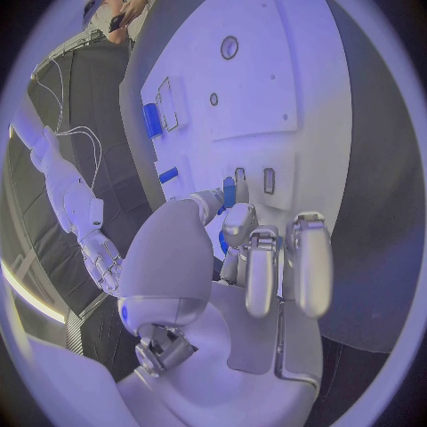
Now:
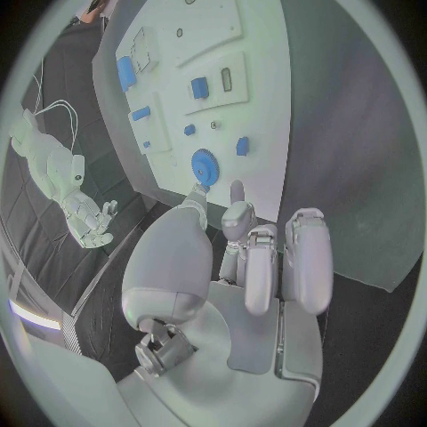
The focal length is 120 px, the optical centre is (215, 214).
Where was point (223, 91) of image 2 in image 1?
[263, 191]
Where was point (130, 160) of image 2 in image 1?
[154, 197]
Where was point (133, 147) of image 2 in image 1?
[159, 189]
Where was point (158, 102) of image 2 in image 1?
[187, 168]
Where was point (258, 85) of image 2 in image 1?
[303, 195]
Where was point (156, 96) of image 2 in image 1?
[185, 160]
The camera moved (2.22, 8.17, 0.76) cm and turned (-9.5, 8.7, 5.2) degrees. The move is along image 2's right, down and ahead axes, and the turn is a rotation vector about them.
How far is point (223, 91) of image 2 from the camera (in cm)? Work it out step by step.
In image 1: (263, 191)
Lens distortion: small
With the camera's turn undone = (263, 191) rotated by (9.5, -8.7, -5.2) degrees = (242, 168)
Parallax in y = 168 − 91 = 77 px
Pixels from centre = 168 − 214 = -46 px
Depth = (focal length × move down − pixels from centre × move ahead) / parallax = (120 × 8.17 − (-46) × 0.76) / 77 = (980.4 − (-34.96)) / 77 = 1015.36 / 77 = 13.2 cm
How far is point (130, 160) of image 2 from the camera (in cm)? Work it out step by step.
In image 1: (154, 197)
Lens distortion: too large to triangulate
Depth by eye ≈ 43.8 cm
